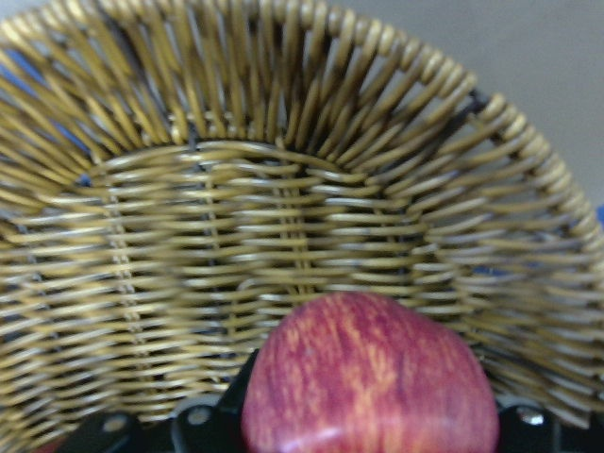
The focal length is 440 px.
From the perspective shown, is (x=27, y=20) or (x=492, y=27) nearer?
(x=27, y=20)

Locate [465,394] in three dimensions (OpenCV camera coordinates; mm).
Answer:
(36, 39, 101)

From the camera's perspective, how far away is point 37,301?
0.571 ft

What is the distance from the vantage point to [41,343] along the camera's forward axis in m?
0.181

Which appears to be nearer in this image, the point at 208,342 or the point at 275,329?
the point at 275,329

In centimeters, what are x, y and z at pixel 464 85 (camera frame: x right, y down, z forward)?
(4.0, -3.7, 11.5)

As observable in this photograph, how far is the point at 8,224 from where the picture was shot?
163 mm

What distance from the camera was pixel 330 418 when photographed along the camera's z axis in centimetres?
9.4

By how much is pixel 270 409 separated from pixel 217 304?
0.278 ft

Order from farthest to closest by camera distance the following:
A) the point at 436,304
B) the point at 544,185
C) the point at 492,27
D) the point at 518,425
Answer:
the point at 436,304 → the point at 492,27 → the point at 544,185 → the point at 518,425

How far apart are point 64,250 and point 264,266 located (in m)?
0.077

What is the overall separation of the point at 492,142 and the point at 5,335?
0.197 metres

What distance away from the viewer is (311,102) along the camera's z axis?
0.140m

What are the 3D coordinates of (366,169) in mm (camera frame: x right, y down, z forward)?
(21, -21, 160)

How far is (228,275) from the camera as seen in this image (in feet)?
0.578

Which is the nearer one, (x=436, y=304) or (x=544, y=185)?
(x=544, y=185)

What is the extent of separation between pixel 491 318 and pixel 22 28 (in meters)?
0.179

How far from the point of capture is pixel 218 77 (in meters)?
0.137

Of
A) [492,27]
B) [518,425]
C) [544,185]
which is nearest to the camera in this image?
[518,425]

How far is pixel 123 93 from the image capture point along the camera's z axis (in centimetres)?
14.0

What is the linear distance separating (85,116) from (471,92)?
0.120 meters

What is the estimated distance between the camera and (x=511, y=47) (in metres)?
0.150

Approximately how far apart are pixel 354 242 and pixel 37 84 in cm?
11.6
